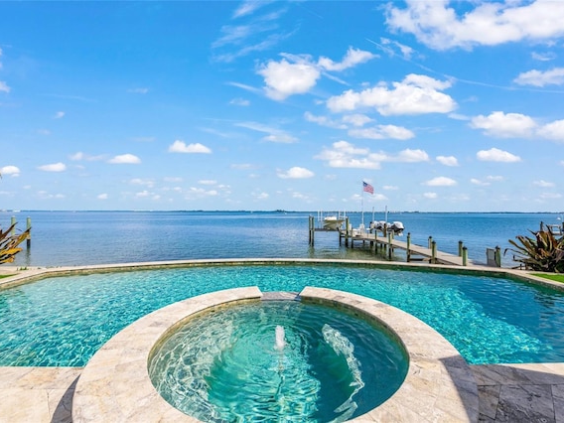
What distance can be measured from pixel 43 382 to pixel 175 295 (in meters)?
5.09

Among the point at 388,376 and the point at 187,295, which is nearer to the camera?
the point at 388,376

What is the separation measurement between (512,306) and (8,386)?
36.1 feet

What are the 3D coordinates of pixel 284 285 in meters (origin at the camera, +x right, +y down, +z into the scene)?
(0.09, 2.56, 10.71)

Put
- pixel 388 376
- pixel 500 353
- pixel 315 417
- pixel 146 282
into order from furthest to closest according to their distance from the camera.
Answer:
pixel 146 282 > pixel 500 353 > pixel 388 376 > pixel 315 417

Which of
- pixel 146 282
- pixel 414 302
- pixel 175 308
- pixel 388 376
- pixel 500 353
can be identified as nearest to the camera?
pixel 388 376

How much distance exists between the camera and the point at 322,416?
3.88 m

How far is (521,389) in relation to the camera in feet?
13.6

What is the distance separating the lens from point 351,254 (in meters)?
27.6

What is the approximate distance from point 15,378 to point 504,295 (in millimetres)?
11848

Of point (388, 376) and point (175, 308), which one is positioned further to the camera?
point (175, 308)

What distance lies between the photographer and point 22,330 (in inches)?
274

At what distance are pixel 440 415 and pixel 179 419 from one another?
2.82m

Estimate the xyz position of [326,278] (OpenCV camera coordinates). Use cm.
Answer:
(164, 250, 1152)

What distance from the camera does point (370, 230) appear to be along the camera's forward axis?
37.0 meters

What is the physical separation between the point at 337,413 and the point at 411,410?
95 centimetres

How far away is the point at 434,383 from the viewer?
12.9ft

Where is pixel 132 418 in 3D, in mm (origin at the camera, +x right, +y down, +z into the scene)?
(-1601, 2229, 3369)

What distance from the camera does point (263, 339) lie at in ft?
20.8

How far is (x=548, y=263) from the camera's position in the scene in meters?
12.7

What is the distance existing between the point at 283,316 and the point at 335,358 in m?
2.30

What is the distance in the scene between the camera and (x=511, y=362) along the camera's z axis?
535 cm

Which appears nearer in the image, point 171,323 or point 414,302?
point 171,323
